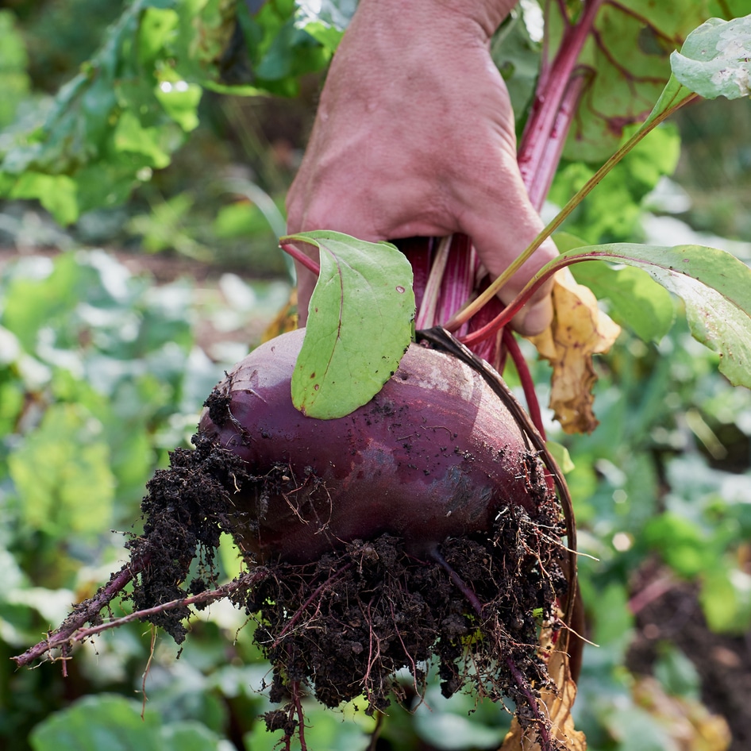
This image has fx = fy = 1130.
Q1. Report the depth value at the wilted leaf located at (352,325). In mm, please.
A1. The wilted leaf located at (352,325) appears at a camera distance of 394 mm.

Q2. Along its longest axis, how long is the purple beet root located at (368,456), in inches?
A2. The longest side of the purple beet root located at (368,456) is approximately 4.9 in.

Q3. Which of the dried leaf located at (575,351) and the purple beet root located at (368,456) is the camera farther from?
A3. Comparing how far the dried leaf located at (575,351) and the purple beet root located at (368,456) are from the camera, the farther is the dried leaf.

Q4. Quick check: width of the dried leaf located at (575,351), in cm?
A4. The real-world width of the dried leaf located at (575,351) is close to 3.1 cm.

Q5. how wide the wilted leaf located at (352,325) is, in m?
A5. For the wilted leaf located at (352,325), the width is 0.037 m.

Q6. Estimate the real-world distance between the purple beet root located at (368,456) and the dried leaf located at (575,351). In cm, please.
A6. The segment joining the purple beet root located at (368,456) and the dried leaf located at (575,351) has a length of 14.2 cm.

